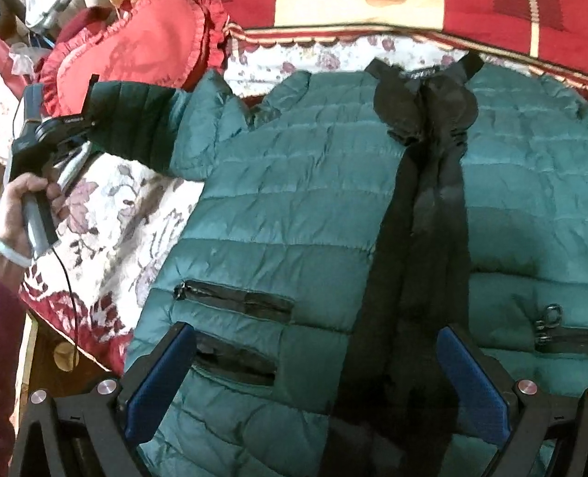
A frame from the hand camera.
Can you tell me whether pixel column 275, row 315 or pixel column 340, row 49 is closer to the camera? pixel column 275, row 315
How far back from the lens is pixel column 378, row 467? 4.6 inches
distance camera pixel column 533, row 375 3.9 inches
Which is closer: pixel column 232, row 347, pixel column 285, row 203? pixel column 232, row 347
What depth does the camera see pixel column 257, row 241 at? 8.8 inches
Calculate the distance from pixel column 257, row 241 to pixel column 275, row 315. 2.6 inches
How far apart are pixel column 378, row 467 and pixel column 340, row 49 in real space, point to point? 19.7 inches
